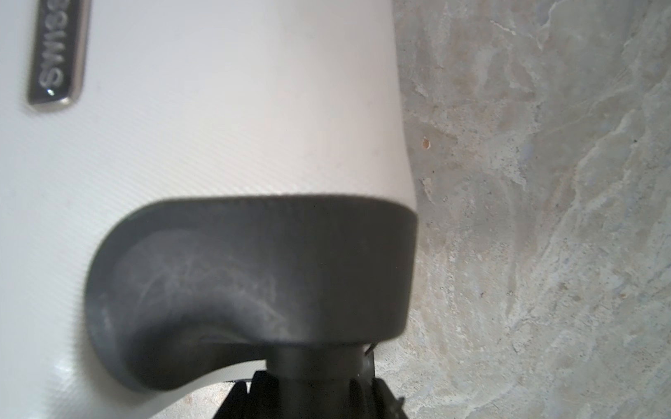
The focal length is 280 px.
Prompt: Check the photo: how much farther is the point at [544, 132] than the point at [508, 387]?
Response: 40 millimetres

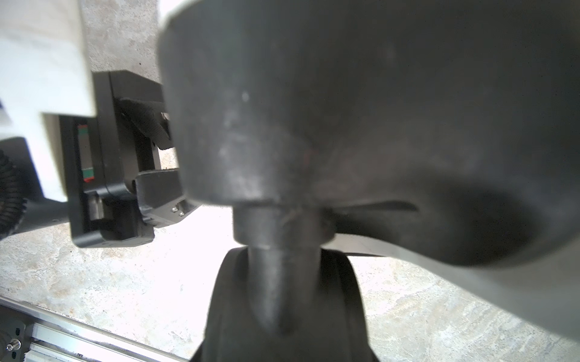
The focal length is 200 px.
Prompt: Check the photo: how much farther is the point at [411, 310] than the point at [78, 95]?
Response: 204 millimetres

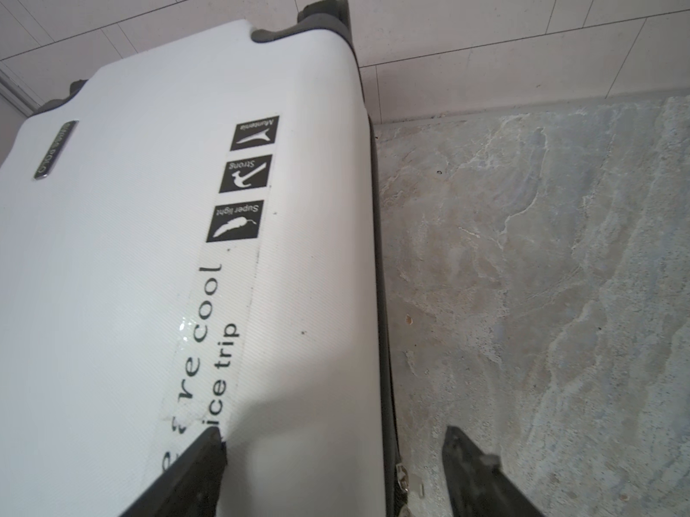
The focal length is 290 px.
Prompt: Check the photo: how much farther is the point at [403, 348] than the point at [73, 185]?
Response: 129 millimetres

